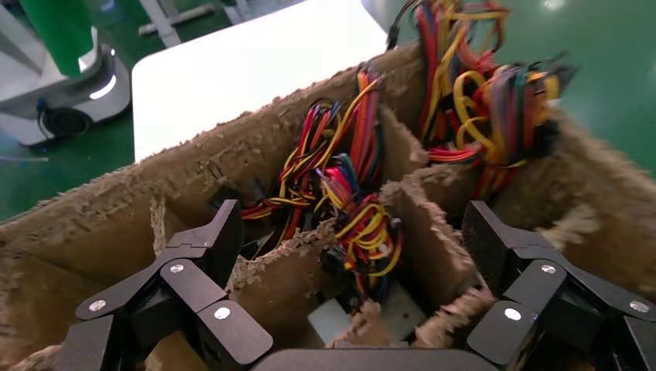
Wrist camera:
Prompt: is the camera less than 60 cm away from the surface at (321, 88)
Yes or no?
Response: yes

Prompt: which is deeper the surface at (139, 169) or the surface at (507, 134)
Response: the surface at (139, 169)

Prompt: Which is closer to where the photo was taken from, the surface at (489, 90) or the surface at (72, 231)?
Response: the surface at (489, 90)

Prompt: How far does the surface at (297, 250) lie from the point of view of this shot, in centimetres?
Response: approx. 23.4 cm

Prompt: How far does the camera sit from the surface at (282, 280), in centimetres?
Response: approx. 24.9 cm

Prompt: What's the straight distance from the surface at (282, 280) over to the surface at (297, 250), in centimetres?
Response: approx. 3.2 cm

